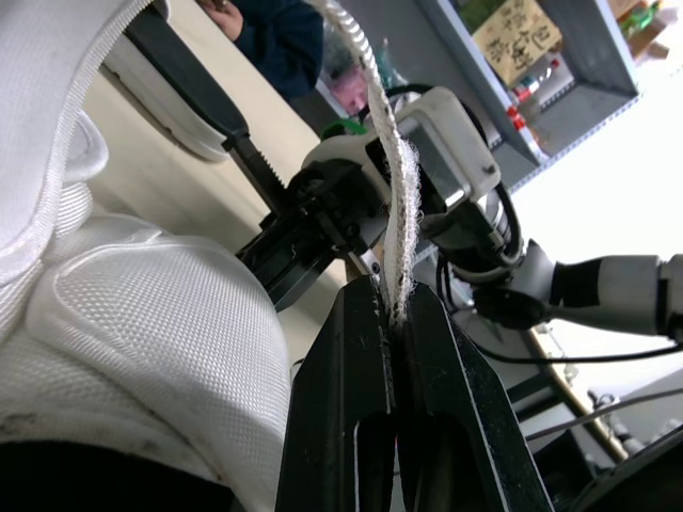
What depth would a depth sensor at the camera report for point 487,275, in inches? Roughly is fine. The estimated depth of point 487,275 from the camera is 13 inches.
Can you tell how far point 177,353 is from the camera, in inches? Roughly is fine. In this image, the depth of point 177,353 is roughly 4 inches.
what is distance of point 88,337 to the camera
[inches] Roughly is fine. The depth of point 88,337 is 3 inches.
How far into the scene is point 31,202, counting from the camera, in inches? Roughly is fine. Along the camera's viewing axis, point 31,202 is 4 inches out.
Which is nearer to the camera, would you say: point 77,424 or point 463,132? For point 77,424 versus point 463,132, closer to the camera is point 77,424.
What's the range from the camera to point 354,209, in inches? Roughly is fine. From the lens, point 354,209 is about 7 inches away.
